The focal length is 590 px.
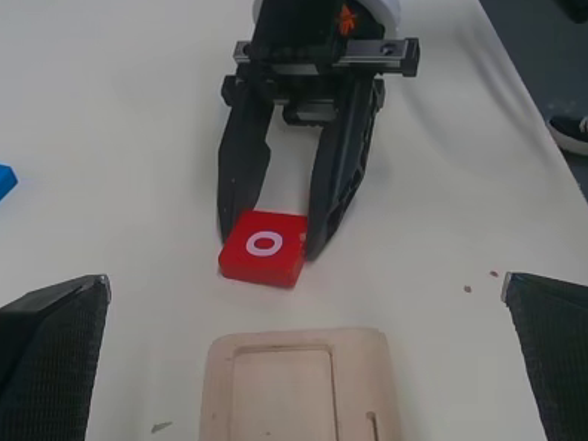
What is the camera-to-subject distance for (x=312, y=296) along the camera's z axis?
9.40 inches

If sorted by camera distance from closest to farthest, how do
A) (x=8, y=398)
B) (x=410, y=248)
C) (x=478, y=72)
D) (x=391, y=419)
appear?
(x=8, y=398) → (x=391, y=419) → (x=410, y=248) → (x=478, y=72)

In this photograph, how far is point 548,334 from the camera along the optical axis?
0.303 feet

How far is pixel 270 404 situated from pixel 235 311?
4.6cm

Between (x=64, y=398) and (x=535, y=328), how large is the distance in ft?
0.24

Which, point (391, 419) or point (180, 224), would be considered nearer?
point (391, 419)

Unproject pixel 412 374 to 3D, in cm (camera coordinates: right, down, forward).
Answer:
(4.2, 5.5, 21.0)

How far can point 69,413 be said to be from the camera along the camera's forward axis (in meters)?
0.08

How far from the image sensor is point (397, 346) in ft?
0.72

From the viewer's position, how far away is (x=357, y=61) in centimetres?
25.1

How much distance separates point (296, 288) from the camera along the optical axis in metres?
0.24

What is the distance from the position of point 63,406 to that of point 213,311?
0.16m

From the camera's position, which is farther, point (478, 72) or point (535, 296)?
point (478, 72)

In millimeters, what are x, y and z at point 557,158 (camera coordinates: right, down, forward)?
(131, -31, 300)

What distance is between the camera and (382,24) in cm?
26.7

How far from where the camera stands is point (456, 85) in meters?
0.35

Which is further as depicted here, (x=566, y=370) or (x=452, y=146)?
(x=452, y=146)

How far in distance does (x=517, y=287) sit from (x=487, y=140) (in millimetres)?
225

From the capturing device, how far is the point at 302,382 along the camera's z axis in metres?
0.21

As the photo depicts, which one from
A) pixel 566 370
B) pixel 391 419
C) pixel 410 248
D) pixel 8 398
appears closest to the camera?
pixel 8 398

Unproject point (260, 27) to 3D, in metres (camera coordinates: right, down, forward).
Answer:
(-0.014, -0.082, 0.252)

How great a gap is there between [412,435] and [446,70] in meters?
0.24

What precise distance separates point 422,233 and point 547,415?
171 mm
